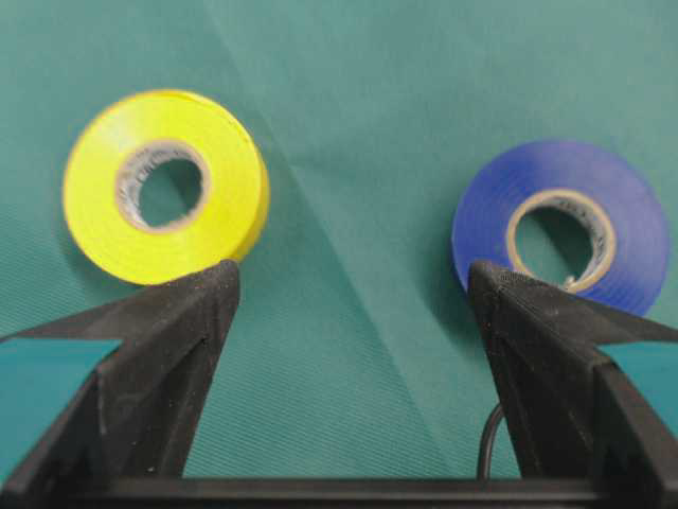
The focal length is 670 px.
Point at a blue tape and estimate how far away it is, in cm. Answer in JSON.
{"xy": [535, 167], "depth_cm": 24.2}
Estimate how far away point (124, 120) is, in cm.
25.5
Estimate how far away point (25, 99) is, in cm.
28.1
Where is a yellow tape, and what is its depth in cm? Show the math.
Pixel: (146, 129)
Opposite edges: (65, 212), (260, 157)
Size in pixels = sqrt((260 - 65)**2 + (212 - 157)**2) = 203 px
Real size ~ 7.5 cm
Depth = focal length * real size / size in pixels = 670 * 7.5 / 203 = 24.8 cm
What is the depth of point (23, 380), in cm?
9.1
